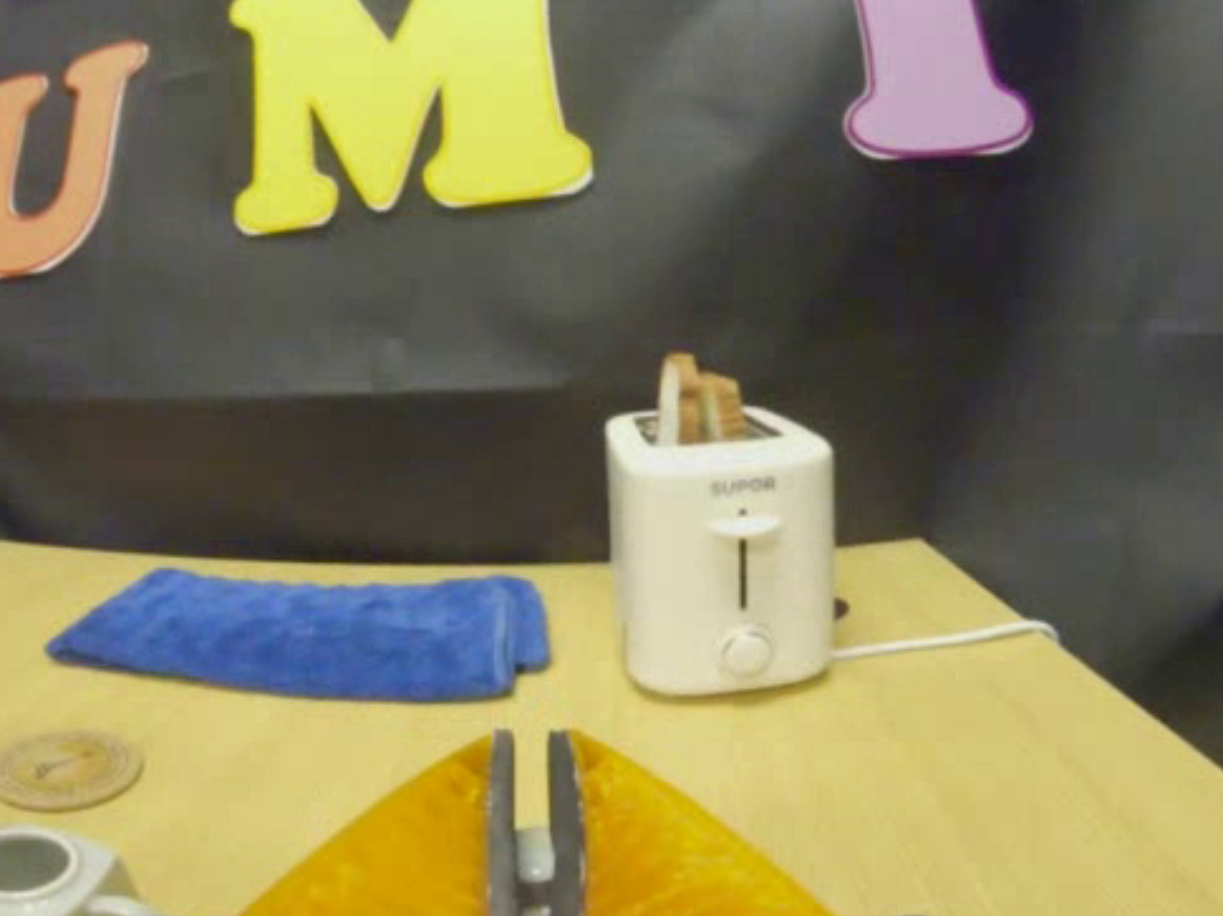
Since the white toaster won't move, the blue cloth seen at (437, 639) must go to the right in the image to meet it.
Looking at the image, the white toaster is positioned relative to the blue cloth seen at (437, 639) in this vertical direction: up.
